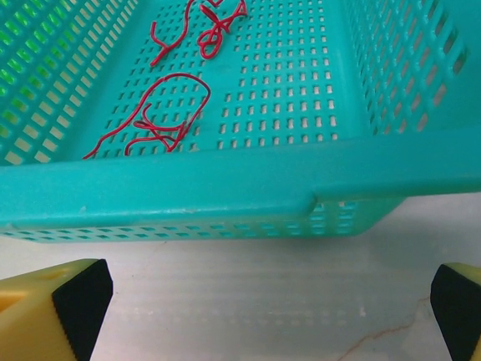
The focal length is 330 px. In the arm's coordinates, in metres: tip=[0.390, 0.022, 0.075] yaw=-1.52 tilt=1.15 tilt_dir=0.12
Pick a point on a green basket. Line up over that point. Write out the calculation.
Green basket: pixel (372, 84)
Spot straight below the gripper: (270, 277)
Gap right in the picture ≈ 0.053 m
Gap up in the picture ≈ 0.118 m
Picture right, in the arm's axes = (cos(yaw), sin(yaw)) = (cos(-1.52), sin(-1.52)) = (0.051, -0.999)
Picture up, in the arm's axes = (-sin(yaw), cos(yaw)) = (0.999, 0.051)
Move = gap right × picture right + gap up × picture up = 0.053 × (0.051, -0.999) + 0.118 × (0.999, 0.051) = (0.121, -0.047) m
Goal = tip + move = (0.390, 0.022) + (0.121, -0.047) = (0.511, -0.025) m
Distance to move = √(0.121² + (-0.047)²) = 0.130 m
Lined up before the move (within 0.02 m)? 0.130 ≥ 0.02, so no
